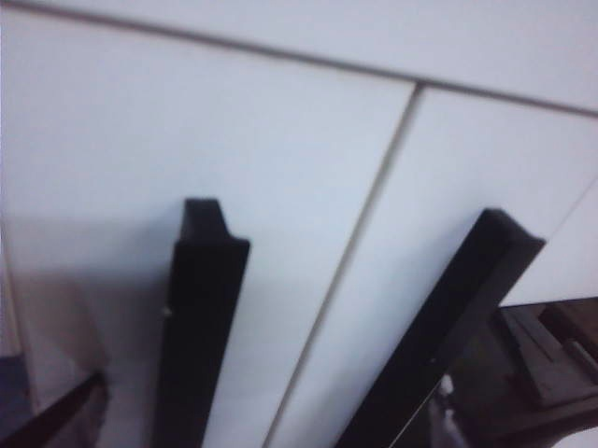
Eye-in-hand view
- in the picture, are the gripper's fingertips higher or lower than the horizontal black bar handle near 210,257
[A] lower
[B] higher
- [A] lower
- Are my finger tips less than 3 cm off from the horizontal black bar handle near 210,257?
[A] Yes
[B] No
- [B] No
